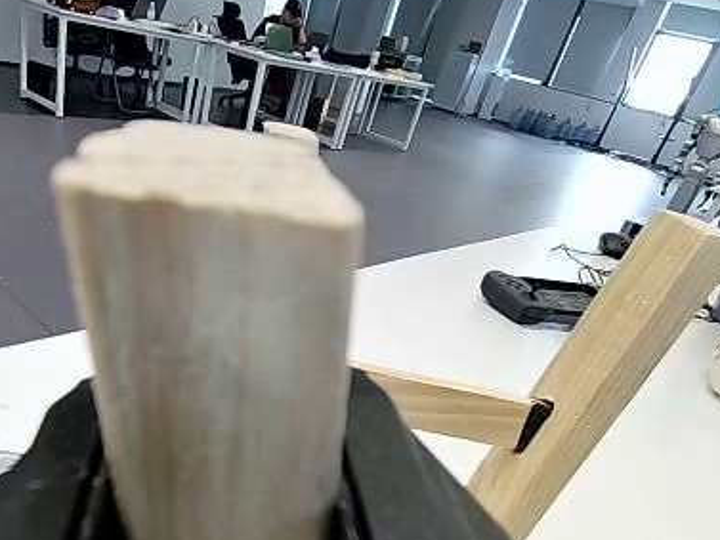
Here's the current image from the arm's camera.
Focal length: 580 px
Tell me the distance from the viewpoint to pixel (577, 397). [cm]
Around 19.6 cm
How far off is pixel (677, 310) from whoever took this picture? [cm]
Around 18.8 cm
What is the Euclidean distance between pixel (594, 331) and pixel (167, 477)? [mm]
Around 169 mm
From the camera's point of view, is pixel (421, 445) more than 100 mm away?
No
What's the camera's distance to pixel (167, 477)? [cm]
Around 5.5 cm
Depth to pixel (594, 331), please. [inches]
Around 7.7 in
